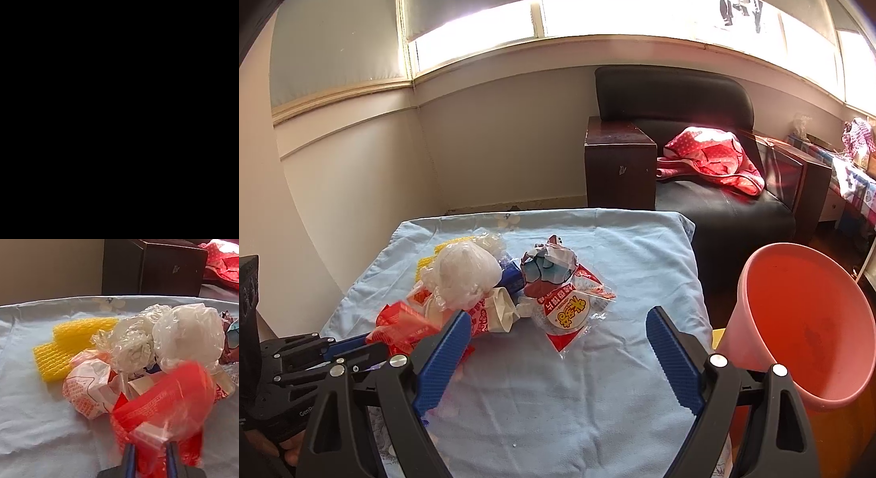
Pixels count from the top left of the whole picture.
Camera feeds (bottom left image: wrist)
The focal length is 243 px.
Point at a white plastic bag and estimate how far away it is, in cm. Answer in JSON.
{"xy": [189, 339], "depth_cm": 17.5}
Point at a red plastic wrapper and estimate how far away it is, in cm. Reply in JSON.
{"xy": [165, 398], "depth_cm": 12.9}
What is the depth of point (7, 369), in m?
0.237
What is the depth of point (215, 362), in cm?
18.4
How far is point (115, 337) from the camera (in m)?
0.213
